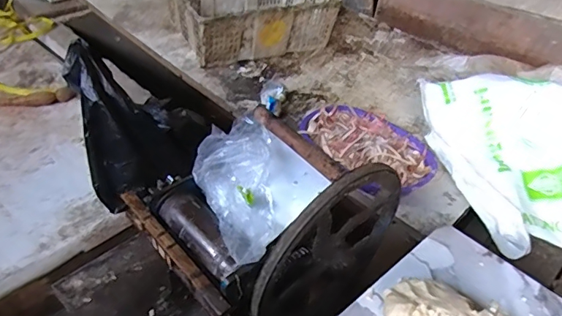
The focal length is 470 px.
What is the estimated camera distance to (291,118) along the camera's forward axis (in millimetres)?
1215

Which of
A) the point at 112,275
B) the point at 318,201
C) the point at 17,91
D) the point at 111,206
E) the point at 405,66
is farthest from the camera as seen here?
the point at 405,66

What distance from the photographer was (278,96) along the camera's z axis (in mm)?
1197

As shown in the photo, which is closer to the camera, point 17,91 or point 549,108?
point 549,108

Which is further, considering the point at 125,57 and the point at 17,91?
the point at 125,57

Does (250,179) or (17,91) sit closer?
(250,179)

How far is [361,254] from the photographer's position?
71.6 cm

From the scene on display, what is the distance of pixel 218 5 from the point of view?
5.134 ft

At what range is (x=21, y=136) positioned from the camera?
3.568 ft

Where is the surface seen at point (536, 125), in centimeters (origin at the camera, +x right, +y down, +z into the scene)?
(53.6, -6.8, 99.4)

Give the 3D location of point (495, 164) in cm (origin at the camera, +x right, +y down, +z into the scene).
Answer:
(44.9, 1.3, 99.6)

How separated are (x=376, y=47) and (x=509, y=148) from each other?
2.122 ft

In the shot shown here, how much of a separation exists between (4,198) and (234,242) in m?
0.607

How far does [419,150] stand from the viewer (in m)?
1.039

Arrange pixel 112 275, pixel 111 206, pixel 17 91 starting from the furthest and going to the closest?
pixel 17 91
pixel 111 206
pixel 112 275

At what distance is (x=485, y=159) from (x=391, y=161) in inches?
8.39

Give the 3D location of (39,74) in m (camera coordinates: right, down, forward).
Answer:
(-0.660, -0.228, 1.280)

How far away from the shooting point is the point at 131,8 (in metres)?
1.566

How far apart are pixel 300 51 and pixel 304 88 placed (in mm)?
205

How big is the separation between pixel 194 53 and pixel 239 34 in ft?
0.485

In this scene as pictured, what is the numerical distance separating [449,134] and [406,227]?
0.244 metres

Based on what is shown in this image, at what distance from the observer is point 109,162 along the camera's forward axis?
35.57 inches

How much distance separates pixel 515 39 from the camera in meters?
1.448
